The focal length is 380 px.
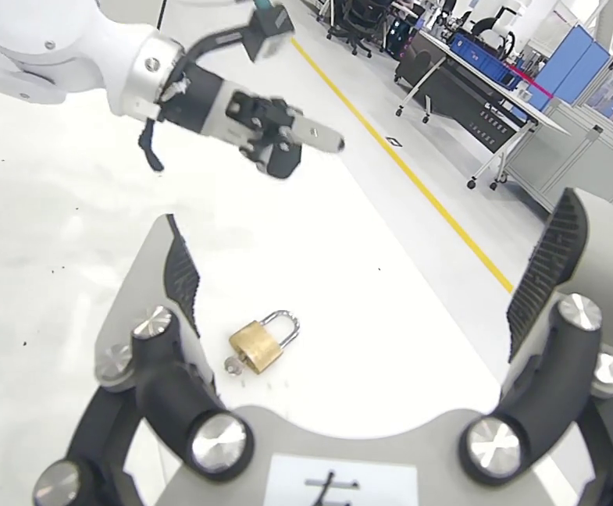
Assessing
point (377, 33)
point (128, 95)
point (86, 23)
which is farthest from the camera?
point (377, 33)

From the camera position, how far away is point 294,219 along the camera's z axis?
551mm

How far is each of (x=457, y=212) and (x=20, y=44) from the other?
2.379 metres

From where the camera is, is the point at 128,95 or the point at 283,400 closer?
the point at 128,95

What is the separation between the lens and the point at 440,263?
1.851 metres

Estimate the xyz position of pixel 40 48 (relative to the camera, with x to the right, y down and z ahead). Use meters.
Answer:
(-0.184, -0.139, 0.243)

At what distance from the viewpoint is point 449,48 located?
275.7cm

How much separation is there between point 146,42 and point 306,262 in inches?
12.30

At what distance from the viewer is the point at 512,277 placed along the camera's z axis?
6.581 ft

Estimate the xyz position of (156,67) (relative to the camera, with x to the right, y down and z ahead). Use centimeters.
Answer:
(-12.1, -14.9, 28.9)

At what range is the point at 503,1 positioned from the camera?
3.115m

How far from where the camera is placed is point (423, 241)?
6.332 ft

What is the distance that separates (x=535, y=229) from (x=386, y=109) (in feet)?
5.194

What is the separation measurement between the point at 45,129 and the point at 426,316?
578 millimetres

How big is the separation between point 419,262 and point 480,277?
37.9 cm

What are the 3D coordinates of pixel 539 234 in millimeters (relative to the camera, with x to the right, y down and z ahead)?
(1696, -120, 2529)

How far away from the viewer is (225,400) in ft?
1.162

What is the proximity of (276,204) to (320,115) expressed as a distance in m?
2.175

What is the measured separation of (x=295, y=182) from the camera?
0.616 metres

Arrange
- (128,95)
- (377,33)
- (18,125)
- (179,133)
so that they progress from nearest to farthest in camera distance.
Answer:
(128,95) < (18,125) < (179,133) < (377,33)

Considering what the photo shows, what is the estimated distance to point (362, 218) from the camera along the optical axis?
613mm

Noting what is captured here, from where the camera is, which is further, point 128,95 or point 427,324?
point 427,324
